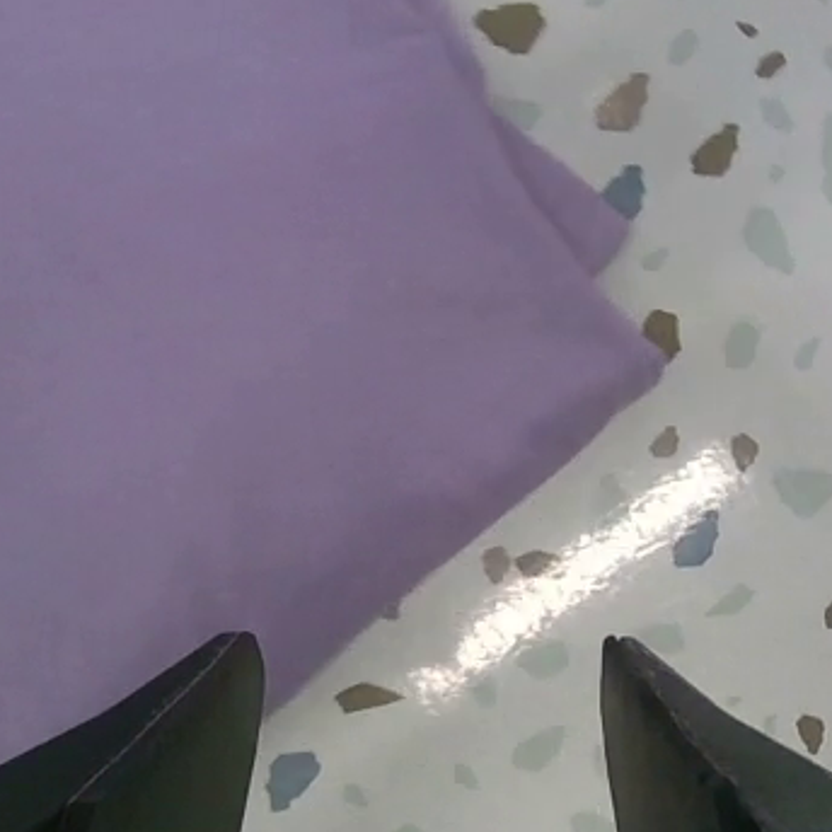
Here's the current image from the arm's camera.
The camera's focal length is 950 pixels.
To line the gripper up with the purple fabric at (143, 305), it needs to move 8.0 cm left.
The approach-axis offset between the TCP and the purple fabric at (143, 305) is 12.4 cm.
